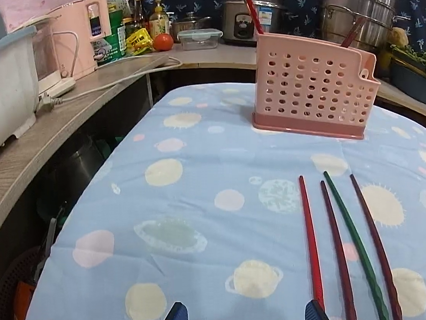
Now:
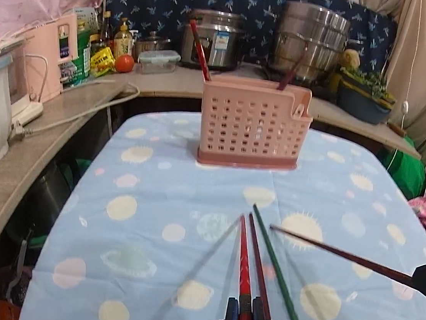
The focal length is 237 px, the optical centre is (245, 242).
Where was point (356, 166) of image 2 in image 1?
[422, 144]
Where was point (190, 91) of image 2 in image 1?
[237, 63]
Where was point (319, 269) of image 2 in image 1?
[404, 252]
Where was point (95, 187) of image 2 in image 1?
[133, 153]
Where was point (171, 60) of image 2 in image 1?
[213, 36]
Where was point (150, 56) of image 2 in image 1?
[189, 33]
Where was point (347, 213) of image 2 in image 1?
[423, 190]
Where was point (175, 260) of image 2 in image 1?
[232, 233]
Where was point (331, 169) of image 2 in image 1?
[399, 143]
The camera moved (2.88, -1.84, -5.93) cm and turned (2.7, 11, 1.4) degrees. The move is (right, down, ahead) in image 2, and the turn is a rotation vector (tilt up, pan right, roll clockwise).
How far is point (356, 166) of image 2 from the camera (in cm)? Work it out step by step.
Same point in image 1: (422, 144)
Lens distortion: too large to triangulate
Depth ≈ 49.7 cm
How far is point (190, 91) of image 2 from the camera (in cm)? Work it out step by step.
Same point in image 1: (237, 63)
Lens distortion: too large to triangulate
Depth ≈ 53.3 cm
